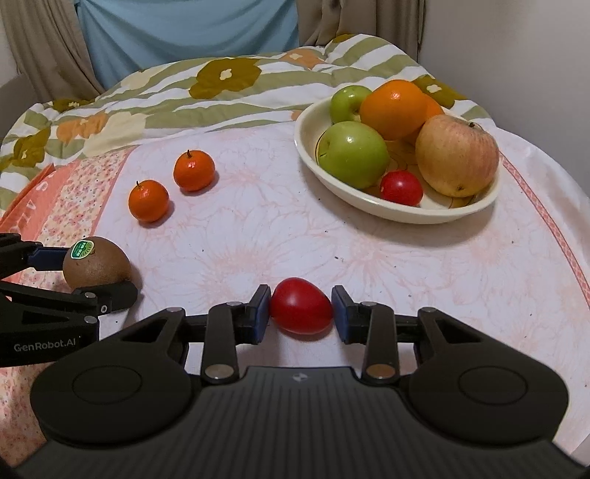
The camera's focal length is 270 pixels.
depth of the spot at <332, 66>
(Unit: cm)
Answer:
around 85.5 cm
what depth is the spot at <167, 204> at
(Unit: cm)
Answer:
around 22.0 cm
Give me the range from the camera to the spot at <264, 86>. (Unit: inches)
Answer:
around 28.9 in
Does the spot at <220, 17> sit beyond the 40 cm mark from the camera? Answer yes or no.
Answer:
yes
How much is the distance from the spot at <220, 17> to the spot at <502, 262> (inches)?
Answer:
around 59.6 in
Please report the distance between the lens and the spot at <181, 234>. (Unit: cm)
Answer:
around 20.8 cm
